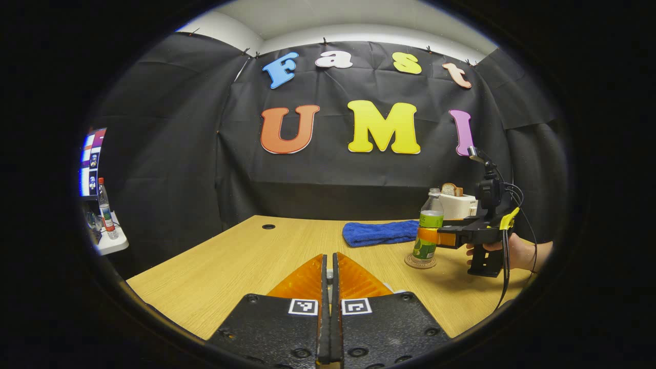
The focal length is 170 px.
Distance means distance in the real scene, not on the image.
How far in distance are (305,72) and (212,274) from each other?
1100mm

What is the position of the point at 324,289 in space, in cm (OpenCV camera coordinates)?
(-0.2, 7.6, 8.9)

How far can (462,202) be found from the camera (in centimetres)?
41.2

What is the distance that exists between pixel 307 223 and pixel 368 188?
1.025 ft

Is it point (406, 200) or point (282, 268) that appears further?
point (406, 200)

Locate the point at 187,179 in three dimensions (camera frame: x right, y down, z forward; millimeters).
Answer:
(-666, -48, 572)

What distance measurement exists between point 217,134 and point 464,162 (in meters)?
1.317

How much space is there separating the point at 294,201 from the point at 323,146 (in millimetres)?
313

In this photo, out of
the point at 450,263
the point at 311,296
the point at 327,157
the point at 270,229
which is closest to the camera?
the point at 311,296

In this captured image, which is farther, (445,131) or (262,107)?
(262,107)

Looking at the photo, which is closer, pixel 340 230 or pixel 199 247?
pixel 199 247

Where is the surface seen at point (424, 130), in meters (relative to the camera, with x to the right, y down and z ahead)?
(0.457, -0.308, 0.628)

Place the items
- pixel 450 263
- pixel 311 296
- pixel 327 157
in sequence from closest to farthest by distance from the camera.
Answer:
1. pixel 311 296
2. pixel 450 263
3. pixel 327 157

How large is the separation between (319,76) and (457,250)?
42.91 inches

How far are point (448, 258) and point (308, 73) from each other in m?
1.139

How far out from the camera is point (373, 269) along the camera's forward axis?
321mm

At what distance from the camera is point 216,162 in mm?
733

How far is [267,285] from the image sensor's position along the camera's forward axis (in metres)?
0.247

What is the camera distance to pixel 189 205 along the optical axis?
0.578m

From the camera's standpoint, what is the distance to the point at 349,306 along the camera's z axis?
0.062 metres

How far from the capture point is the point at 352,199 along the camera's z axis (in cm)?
70.3

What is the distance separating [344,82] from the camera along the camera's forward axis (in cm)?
69.3

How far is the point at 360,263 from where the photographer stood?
354mm
